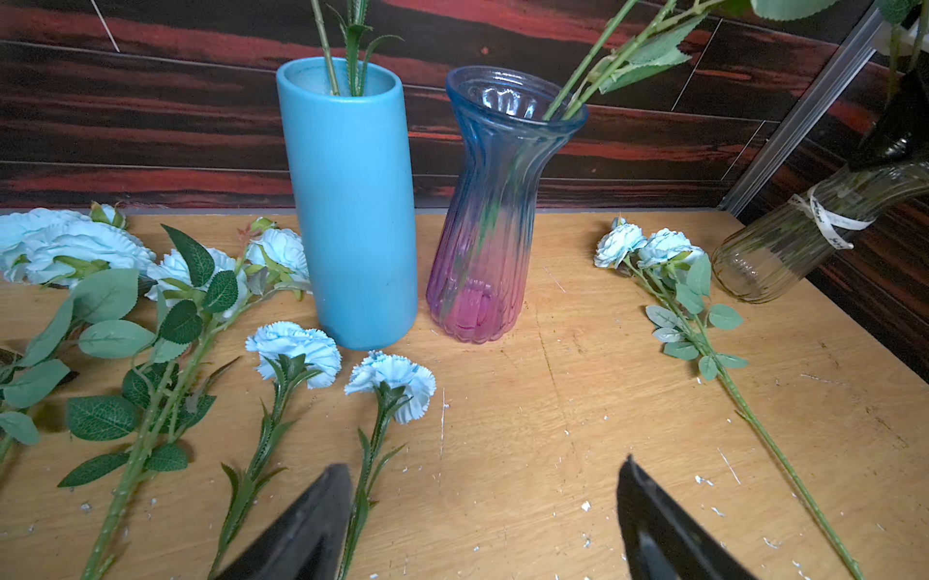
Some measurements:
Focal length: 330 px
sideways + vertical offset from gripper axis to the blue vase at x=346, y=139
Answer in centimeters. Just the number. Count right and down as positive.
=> [-7.5, -7.8]
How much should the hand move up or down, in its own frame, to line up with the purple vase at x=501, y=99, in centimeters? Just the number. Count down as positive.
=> -10.0
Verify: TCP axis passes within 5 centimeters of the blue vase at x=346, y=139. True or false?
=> False.
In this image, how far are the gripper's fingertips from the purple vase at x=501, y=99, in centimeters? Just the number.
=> 24.6
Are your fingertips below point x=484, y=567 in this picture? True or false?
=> False.
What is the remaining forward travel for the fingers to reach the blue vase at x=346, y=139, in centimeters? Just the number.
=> 14.4
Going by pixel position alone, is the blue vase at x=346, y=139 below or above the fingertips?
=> Above.
